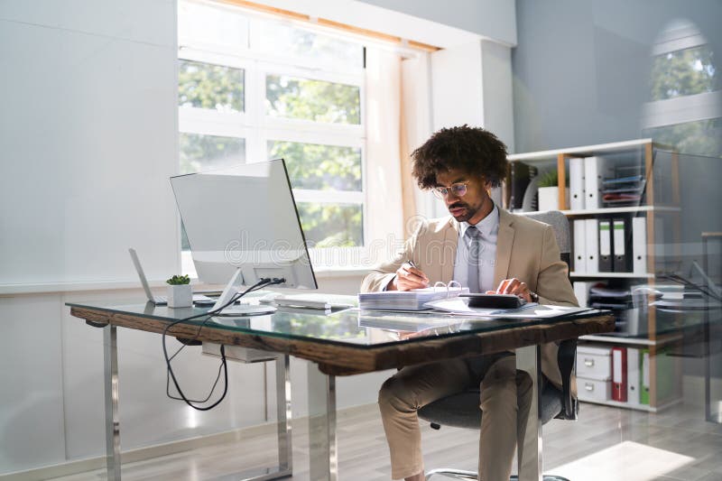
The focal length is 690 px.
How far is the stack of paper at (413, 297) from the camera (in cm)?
183.3
